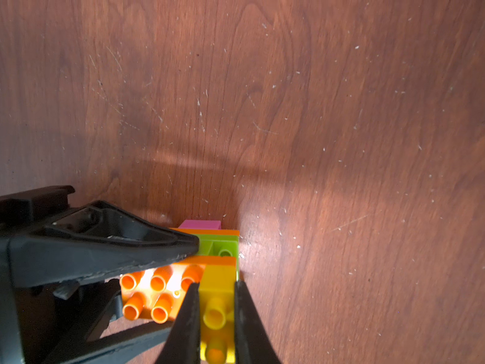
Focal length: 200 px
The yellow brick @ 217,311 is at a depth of 2.9 in.
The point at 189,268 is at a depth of 4.4 in.
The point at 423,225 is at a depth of 6.4 in.
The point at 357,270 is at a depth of 6.7 in.
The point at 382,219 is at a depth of 6.4 in.
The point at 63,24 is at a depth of 5.5 in.
